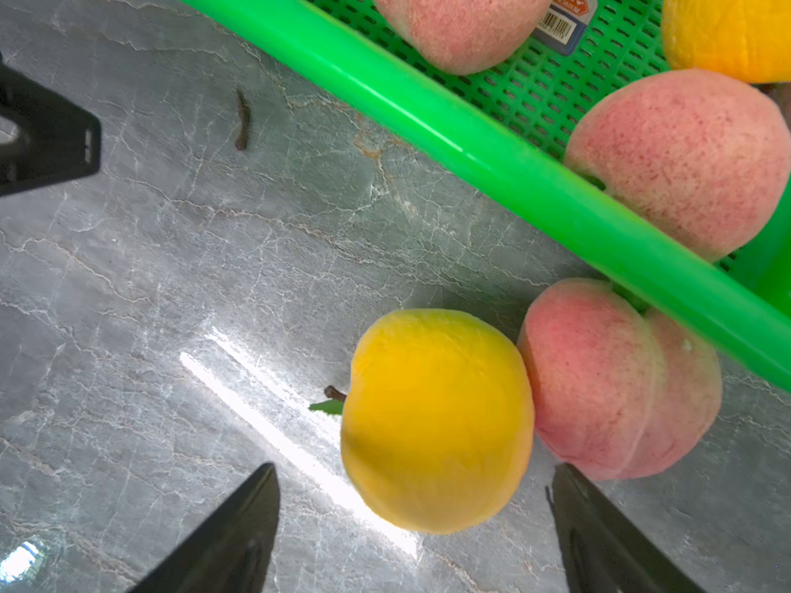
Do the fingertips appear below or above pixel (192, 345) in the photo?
below
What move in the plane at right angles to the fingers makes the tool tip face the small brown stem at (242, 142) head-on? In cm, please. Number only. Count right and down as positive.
-9, -7
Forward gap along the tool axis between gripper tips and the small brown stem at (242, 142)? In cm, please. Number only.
13
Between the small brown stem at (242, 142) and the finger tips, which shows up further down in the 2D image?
the finger tips
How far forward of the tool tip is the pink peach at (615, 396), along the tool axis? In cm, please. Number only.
2
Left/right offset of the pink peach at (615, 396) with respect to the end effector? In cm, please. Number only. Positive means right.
+7
